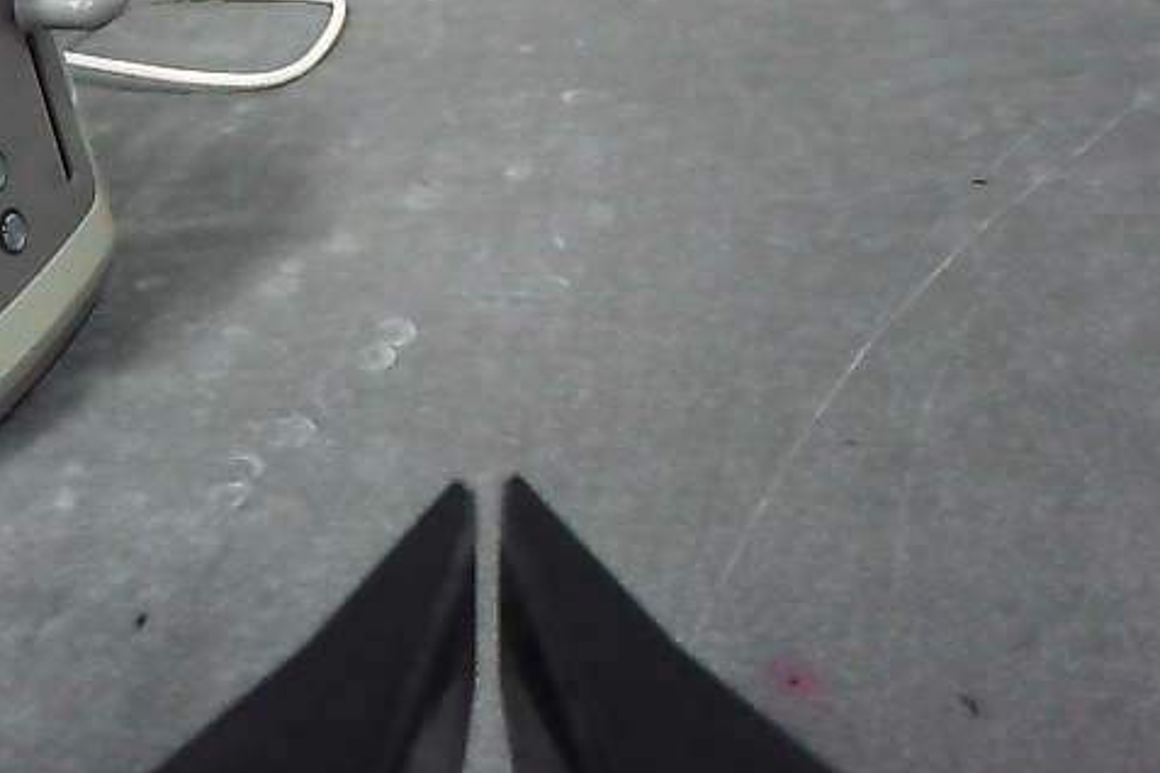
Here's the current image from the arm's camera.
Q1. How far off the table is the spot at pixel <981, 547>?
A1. Its height is 0.0 cm.

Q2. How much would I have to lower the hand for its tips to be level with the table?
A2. The tips are 12.9 cm up.

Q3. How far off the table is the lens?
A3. The camera is at 21.8 cm.

